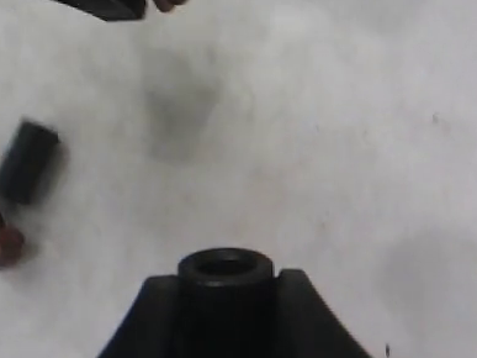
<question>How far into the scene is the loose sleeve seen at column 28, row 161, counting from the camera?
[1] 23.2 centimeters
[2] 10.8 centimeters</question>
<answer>[1]</answer>
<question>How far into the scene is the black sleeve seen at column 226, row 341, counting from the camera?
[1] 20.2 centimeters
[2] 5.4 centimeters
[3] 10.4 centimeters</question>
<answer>[3]</answer>
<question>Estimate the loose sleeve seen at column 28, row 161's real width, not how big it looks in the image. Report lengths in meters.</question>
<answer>0.018 meters</answer>
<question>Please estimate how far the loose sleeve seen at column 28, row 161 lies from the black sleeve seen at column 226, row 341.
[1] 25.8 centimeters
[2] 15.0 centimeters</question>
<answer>[2]</answer>
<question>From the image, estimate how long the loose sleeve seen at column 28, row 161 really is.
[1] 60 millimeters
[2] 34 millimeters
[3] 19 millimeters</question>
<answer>[2]</answer>
